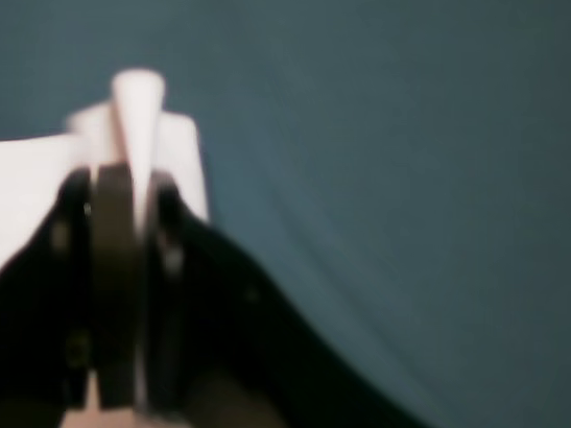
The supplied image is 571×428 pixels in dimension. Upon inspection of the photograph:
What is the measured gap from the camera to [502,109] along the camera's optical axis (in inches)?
4.88

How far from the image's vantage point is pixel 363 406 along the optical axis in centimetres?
6.6

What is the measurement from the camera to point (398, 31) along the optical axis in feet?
0.431

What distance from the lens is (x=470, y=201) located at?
12.7 cm

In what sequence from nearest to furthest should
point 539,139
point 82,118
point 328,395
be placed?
point 328,395 → point 539,139 → point 82,118

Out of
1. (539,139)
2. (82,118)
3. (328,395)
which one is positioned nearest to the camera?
(328,395)

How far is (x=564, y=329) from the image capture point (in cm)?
12.1

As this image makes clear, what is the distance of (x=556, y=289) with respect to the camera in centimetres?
12.1

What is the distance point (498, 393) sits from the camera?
125 millimetres

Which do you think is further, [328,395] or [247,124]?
[247,124]

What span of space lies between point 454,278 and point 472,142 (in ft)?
0.090

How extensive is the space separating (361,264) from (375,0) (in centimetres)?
5.7

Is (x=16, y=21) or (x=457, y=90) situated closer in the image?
(x=457, y=90)

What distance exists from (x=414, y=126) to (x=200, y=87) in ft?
0.181

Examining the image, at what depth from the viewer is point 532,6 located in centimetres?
12.2

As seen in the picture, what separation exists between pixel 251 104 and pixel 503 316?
72 mm

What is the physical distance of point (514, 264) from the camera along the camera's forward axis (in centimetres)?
12.4

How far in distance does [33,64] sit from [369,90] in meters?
0.112

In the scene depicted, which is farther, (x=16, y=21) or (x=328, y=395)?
(x=16, y=21)

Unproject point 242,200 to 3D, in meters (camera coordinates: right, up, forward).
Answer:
(-0.011, 0.003, 0.149)

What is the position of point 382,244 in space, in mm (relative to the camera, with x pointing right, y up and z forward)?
(20, -7, 134)

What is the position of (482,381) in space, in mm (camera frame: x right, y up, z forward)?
(37, -33, 127)
